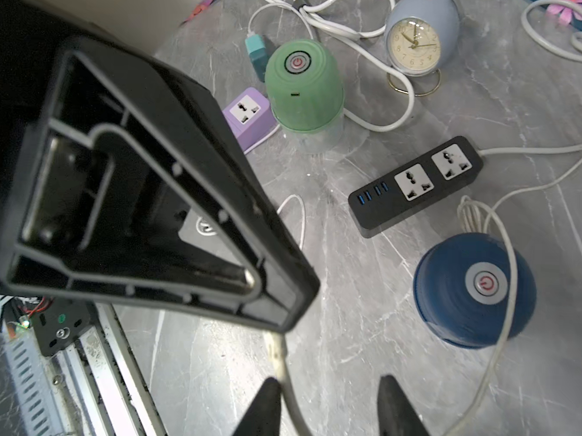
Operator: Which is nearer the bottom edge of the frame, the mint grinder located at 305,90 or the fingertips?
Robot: The fingertips are nearer the bottom of the frame than the mint grinder located at 305,90.
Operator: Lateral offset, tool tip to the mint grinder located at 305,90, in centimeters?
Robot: That's 2.0 centimeters to the left.
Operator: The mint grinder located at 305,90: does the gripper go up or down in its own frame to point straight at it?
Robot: Shift up.
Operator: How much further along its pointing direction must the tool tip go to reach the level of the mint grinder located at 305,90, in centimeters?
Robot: 26.5 centimeters from the fingertips.
